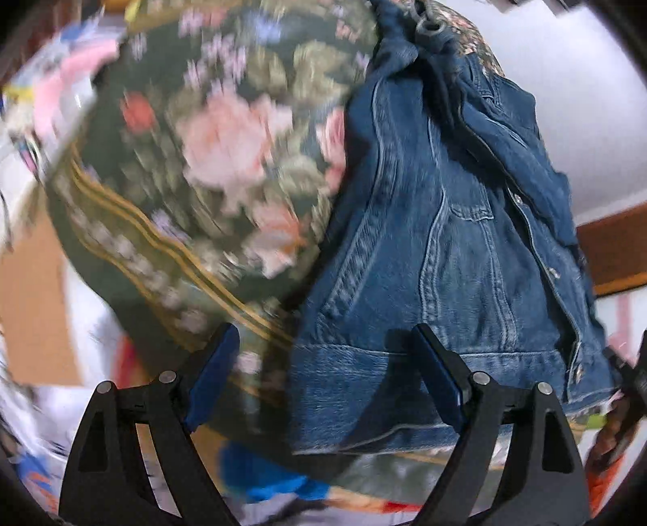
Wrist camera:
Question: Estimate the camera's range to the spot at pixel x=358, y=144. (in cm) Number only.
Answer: 11.8

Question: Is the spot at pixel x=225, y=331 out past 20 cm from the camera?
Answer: No

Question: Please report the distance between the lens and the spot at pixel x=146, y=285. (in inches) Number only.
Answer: 4.3

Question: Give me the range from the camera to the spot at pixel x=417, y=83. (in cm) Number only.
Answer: 13.3

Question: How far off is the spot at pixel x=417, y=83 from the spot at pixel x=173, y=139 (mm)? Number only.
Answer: 159

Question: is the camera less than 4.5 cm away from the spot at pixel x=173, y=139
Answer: No

